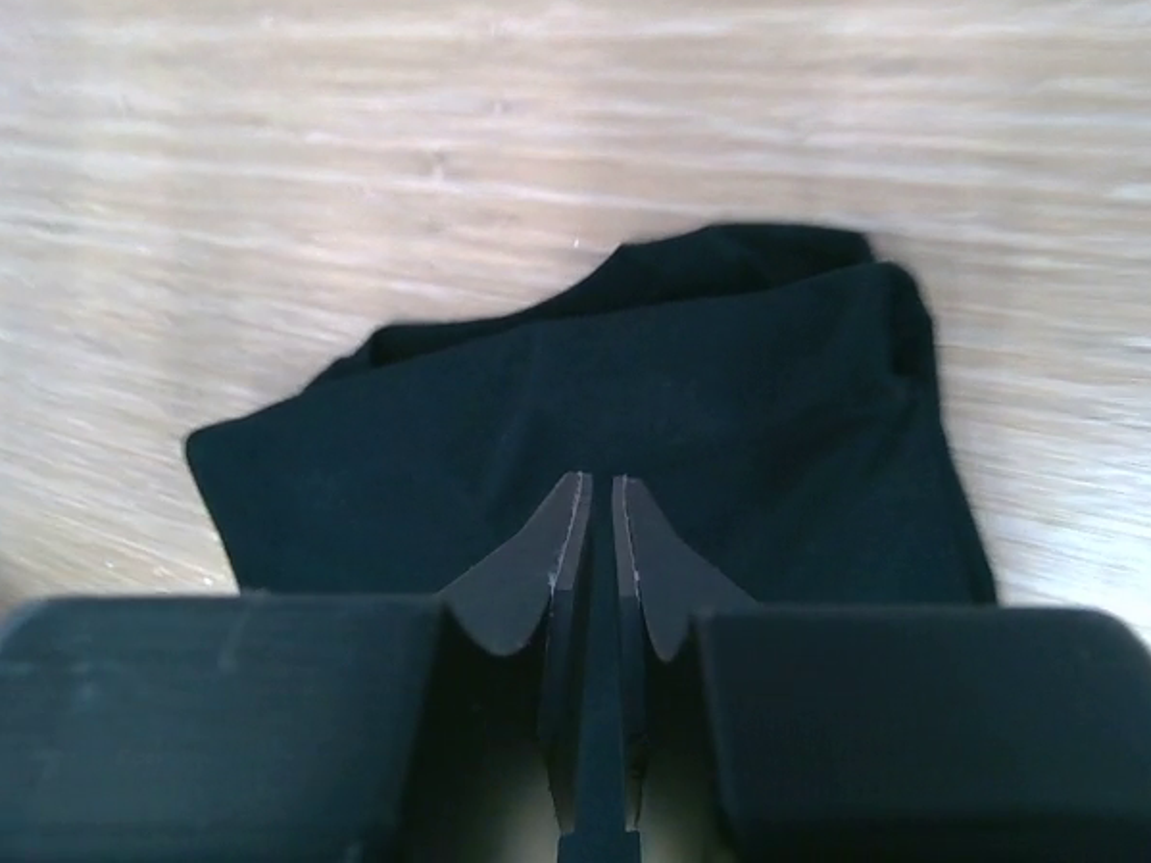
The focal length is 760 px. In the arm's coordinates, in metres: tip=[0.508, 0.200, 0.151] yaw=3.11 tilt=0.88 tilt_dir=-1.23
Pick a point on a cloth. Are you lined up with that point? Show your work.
Cloth: at (744, 368)
Going straight down, the gripper lands at: (741, 432)
Offset right in the image ~ 0.000 m
Offset up in the image ~ 0.022 m
Image right, in the arm's axes = (cos(yaw), sin(yaw)) = (cos(3.11), sin(3.11)) = (-1.000, 0.032)
Image up, in the arm's axes = (-sin(yaw), cos(yaw)) = (-0.032, -1.000)
Move = offset right * image right + offset up * image up = 0.000 * (-1.000, 0.032) + 0.022 * (-0.032, -1.000) = (-0.001, -0.022) m
New position = tip + move = (0.508, 0.200) + (-0.001, -0.022) = (0.507, 0.178) m
Length of the move = sqrt((-0.001)**2 + (-0.022)**2) = 0.022 m
Lined up (within 0.02 m)? 0.022 >= 0.02, so no
